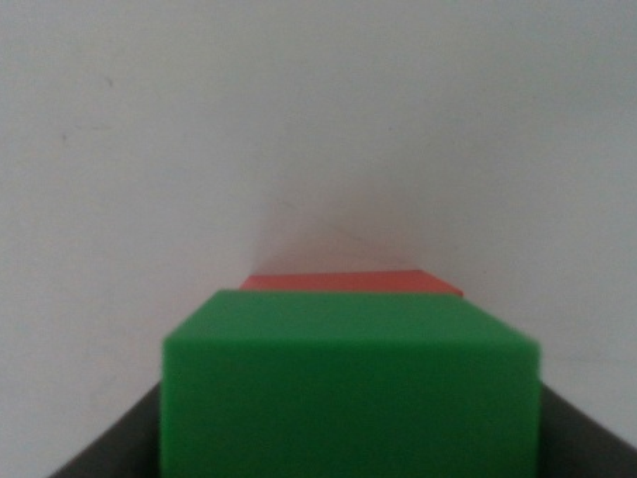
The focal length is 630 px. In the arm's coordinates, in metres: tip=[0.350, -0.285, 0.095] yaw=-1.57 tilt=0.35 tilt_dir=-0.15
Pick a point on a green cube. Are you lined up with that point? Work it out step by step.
Green cube: pixel (349, 399)
Where the gripper would land: (356, 409)
Error right in the picture: about -0.004 m
Error up in the picture: about 0.012 m
Picture right, in the arm's axes = (cos(yaw), sin(yaw)) = (cos(-1.57), sin(-1.57)) = (0.001, -1.000)
Picture up, in the arm's axes = (-sin(yaw), cos(yaw)) = (1.000, 0.001)
Move = error right * picture right + error up * picture up = -0.004 * (0.001, -1.000) + 0.012 * (1.000, 0.001) = (0.012, 0.004) m
New position = tip + move = (0.350, -0.285) + (0.012, 0.004) = (0.362, -0.281) m
Length of the move = sqrt(0.012^2 + 0.004^2) = 0.013 m
Lined up (within 0.02 m)? 0.013 < 0.02, so yes
